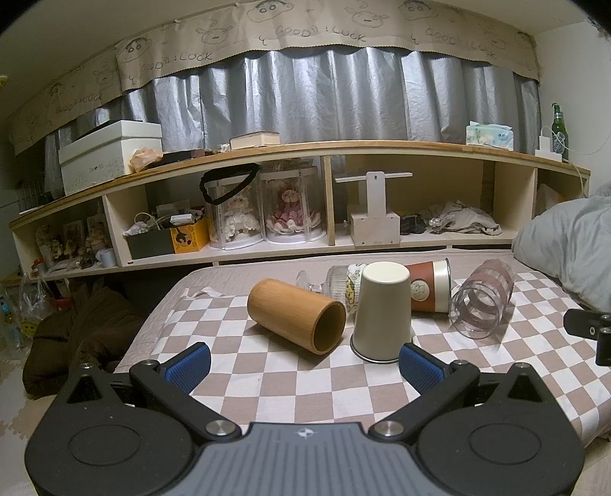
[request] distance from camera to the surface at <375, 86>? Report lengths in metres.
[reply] 0.82 m
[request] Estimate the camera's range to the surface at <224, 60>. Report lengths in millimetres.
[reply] 786 mm
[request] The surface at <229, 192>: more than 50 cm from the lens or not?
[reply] Yep
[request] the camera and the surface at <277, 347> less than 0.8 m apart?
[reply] Yep
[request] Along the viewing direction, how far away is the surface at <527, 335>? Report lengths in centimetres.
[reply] 31 cm
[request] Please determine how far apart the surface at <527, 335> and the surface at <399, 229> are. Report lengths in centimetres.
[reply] 48 cm
